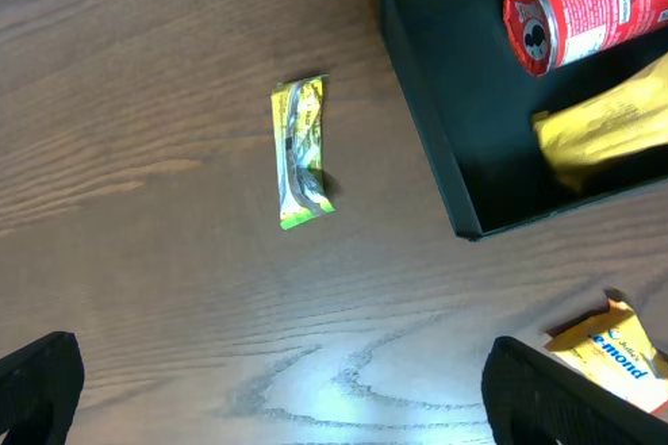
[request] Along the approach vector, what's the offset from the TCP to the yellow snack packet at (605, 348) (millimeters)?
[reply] The yellow snack packet at (605, 348): 151 millimeters.
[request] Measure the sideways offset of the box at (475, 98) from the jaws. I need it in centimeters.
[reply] Best guess: 15.5 centimeters right.
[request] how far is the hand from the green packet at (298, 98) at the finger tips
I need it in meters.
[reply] Distance is 0.281 meters.
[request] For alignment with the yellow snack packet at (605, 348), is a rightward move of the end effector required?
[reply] yes
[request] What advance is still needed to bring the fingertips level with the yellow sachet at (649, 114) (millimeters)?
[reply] Roughly 194 millimeters.
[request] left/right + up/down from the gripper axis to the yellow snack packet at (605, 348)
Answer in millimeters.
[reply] Move the gripper 222 millimeters right and 147 millimeters down.
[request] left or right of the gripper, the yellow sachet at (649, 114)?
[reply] Right.
